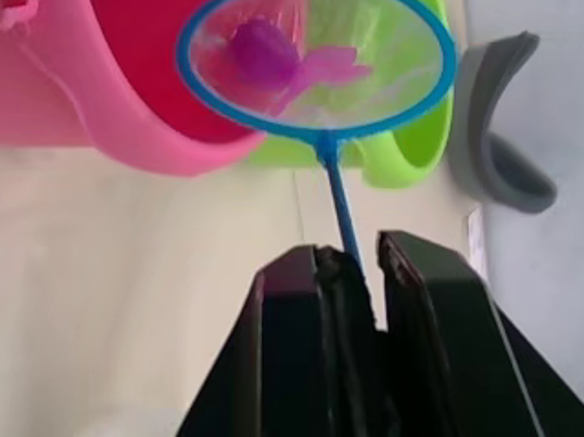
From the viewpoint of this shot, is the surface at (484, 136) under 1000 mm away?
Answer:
yes
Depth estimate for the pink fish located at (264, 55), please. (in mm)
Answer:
roughly 181 mm
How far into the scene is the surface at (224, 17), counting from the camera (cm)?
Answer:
roughly 17.6 cm
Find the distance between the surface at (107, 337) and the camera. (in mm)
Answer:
roughly 285 mm
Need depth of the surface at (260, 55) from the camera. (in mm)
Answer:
roughly 181 mm
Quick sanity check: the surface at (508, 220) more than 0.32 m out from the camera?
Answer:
yes
